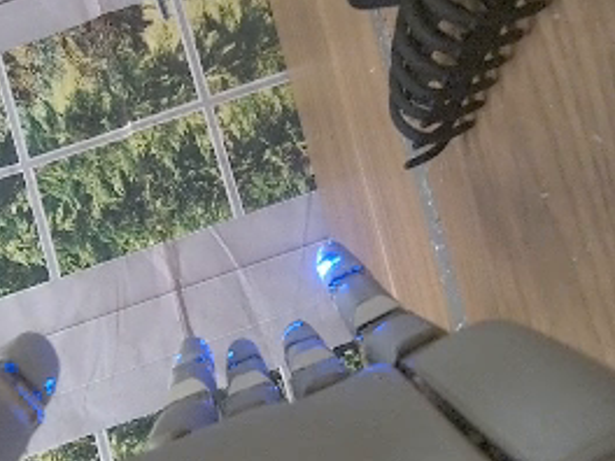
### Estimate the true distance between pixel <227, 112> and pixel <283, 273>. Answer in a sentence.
Pixel <227, 112> and pixel <283, 273> sit about 16.3 cm from each other.

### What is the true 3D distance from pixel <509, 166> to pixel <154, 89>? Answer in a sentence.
Pixel <509, 166> and pixel <154, 89> sit about 42.0 cm from each other.

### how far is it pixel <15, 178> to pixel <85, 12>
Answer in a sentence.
A string stretched from pixel <15, 178> to pixel <85, 12> would measure 17.5 cm.

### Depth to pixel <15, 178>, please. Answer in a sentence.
In this image, the depth of pixel <15, 178> is roughly 50.3 cm.

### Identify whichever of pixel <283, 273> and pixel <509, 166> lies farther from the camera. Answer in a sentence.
Out of pixel <283, 273> and pixel <509, 166>, the one further from the camera is pixel <283, 273>.

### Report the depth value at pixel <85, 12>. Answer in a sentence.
The camera sees pixel <85, 12> at a depth of 53.7 cm.

